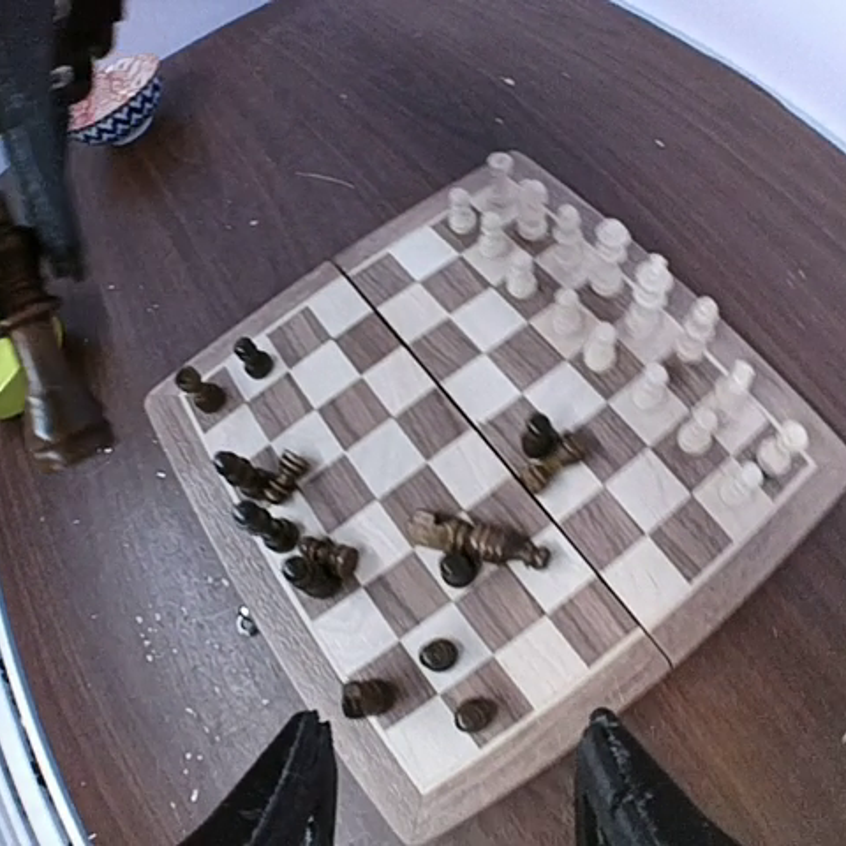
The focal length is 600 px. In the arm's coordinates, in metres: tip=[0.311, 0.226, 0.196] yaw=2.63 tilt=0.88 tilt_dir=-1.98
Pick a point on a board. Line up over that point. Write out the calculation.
Board: pixel (408, 379)
Where the gripper would land: (498, 709)
Offset right in the image: about -0.040 m
Offset up in the image: about 0.163 m
Image right, in the arm's axes = (cos(yaw), sin(yaw)) = (cos(2.63), sin(2.63)) = (-0.872, 0.490)
Image up, in the arm's axes = (-sin(yaw), cos(yaw)) = (-0.490, -0.872)
Move = offset right * image right + offset up * image up = -0.040 * (-0.872, 0.490) + 0.163 * (-0.490, -0.872) = (-0.045, -0.162) m
Target = tip + move = (0.311, 0.226) + (-0.045, -0.162) = (0.266, 0.064) m
Length of the move = sqrt((-0.045)^2 + (-0.162)^2) = 0.168 m
Lined up before the move (within 0.02 m)? 0.168 >= 0.02, so no
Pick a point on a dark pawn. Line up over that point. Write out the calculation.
Dark pawn: pixel (254, 360)
Where the gripper would land: (498, 709)
Offset right in the image: about -0.121 m
Offset up in the image: about 0.175 m
Image right, in the arm's axes = (cos(yaw), sin(yaw)) = (cos(2.63), sin(2.63)) = (-0.872, 0.490)
Image up, in the arm's axes = (-sin(yaw), cos(yaw)) = (-0.490, -0.872)
Move = offset right * image right + offset up * image up = -0.121 * (-0.872, 0.490) + 0.175 * (-0.490, -0.872) = (0.020, -0.212) m
Target = tip + move = (0.311, 0.226) + (0.020, -0.212) = (0.331, 0.014) m
Length of the move = sqrt(0.020^2 + (-0.212)^2) = 0.213 m
Lined up before the move (within 0.02 m)? 0.213 >= 0.02, so no
